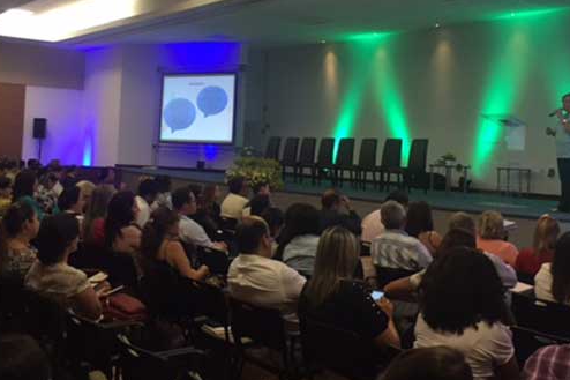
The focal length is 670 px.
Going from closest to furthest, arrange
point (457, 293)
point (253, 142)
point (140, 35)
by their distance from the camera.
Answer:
point (457, 293) < point (140, 35) < point (253, 142)

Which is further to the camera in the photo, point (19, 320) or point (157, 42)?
point (157, 42)

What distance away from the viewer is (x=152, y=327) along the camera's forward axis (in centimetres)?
385

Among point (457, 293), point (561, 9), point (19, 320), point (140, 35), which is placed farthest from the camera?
point (140, 35)

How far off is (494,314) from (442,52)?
1063 centimetres

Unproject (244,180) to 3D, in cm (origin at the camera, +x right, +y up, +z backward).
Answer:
(-46, 10, -738)

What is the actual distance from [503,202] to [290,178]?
496 centimetres

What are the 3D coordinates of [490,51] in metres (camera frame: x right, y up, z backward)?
(3.62, 2.45, -11.99)

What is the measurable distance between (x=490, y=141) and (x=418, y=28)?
2511 mm

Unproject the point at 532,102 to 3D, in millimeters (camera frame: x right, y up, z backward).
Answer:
(4144, 1485, -11527)

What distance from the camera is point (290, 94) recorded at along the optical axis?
1567 centimetres

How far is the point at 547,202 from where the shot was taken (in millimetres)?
10312

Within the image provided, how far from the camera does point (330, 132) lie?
14.7 meters

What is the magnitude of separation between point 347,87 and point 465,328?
12.0m

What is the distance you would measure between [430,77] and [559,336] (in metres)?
9.94

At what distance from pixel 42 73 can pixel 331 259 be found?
537 inches

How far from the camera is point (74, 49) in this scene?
606 inches

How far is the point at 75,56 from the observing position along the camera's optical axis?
51.3ft

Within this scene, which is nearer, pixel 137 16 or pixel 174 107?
pixel 137 16

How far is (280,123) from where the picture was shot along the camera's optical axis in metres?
15.9

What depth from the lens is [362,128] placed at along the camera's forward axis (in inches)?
554

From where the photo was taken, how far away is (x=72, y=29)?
13.7 metres
